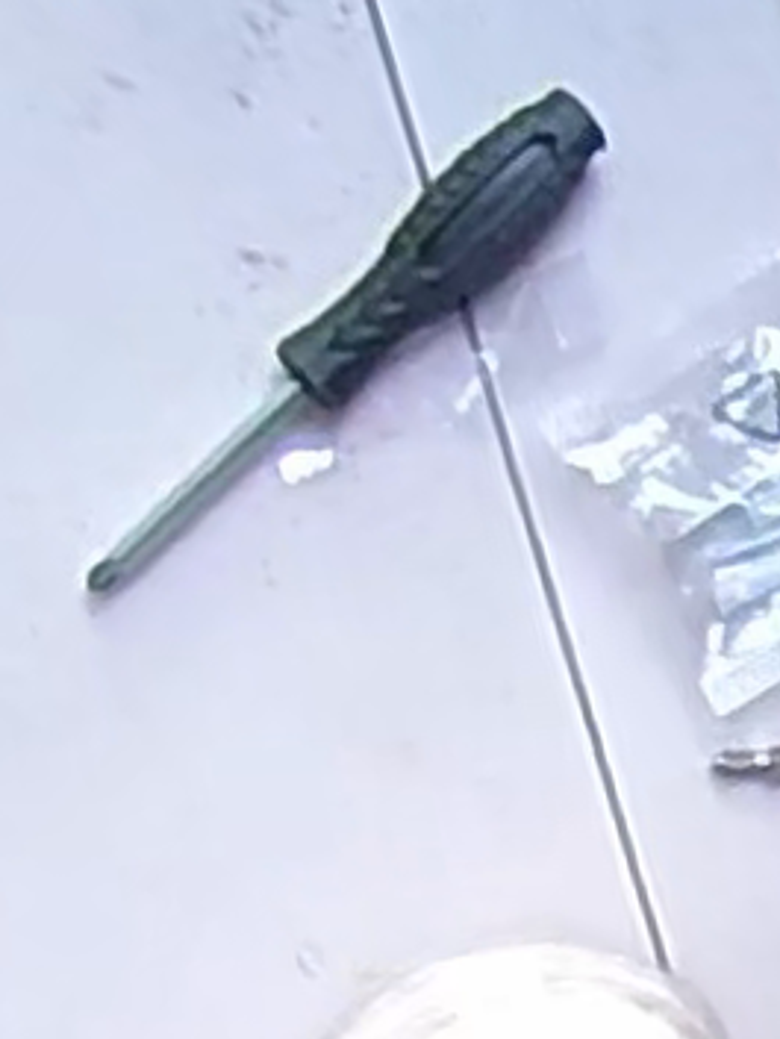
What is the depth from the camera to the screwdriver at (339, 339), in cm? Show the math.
Edge pixels: (101, 595), (588, 107)
Actual span across the view: about 13.0 cm
Span in the image = sqrt((588 - 101)^2 + (595 - 107)^2) = 689 px
Focal length: about 2100 px
Depth = focal length * actual span / span in the image = 2100 * 13.0 / 689 = 39.6 cm
